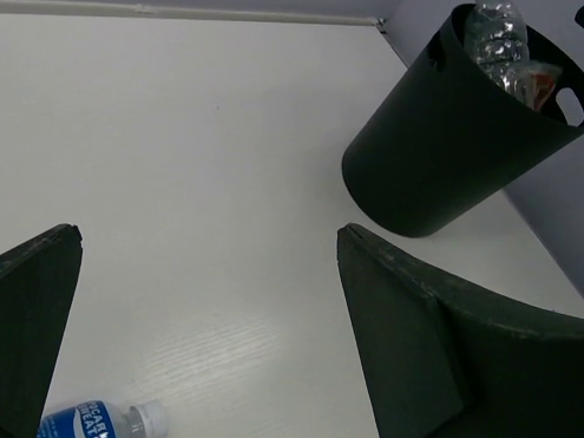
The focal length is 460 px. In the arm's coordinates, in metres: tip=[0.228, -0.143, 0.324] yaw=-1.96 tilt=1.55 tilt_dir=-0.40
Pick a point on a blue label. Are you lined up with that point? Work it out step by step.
Blue label: at (80, 431)
Where the gripper would land if lowered straight down: (108, 406)
Gap right in the picture ≈ -0.018 m
Gap up in the picture ≈ -0.019 m
Picture right, in the arm's axes = (cos(yaw), sin(yaw)) = (cos(-1.96), sin(-1.96)) = (-0.379, -0.925)
Picture up, in the arm's axes = (-sin(yaw), cos(yaw)) = (0.925, -0.379)
Move = gap right * picture right + gap up * picture up = -0.018 * (-0.379, -0.925) + (-0.019) * (0.925, -0.379) = (-0.011, 0.024) m
Target = tip + move = (0.228, -0.143) + (-0.011, 0.024) = (0.217, -0.119) m
Distance to move = sqrt((-0.011)^2 + 0.024^2) = 0.026 m
Lined up (within 0.02 m)? 0.026 >= 0.02, so no
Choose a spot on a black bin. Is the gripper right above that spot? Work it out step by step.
Black bin: at (448, 137)
Where the gripper would land if lowered straight down: (108, 406)
Gap right in the picture ≈ 0.314 m
Gap up in the picture ≈ 0.264 m
Picture right, in the arm's axes = (cos(yaw), sin(yaw)) = (cos(-1.96), sin(-1.96)) = (-0.379, -0.925)
Picture up, in the arm's axes = (-sin(yaw), cos(yaw)) = (0.925, -0.379)
Move = gap right * picture right + gap up * picture up = 0.314 * (-0.379, -0.925) + 0.264 * (0.925, -0.379) = (0.125, -0.391) m
Target = tip + move = (0.228, -0.143) + (0.125, -0.391) = (0.353, -0.534) m
Distance to move = sqrt(0.125^2 + (-0.391)^2) = 0.410 m
Lined up (within 0.02 m)? 0.410 >= 0.02, so no
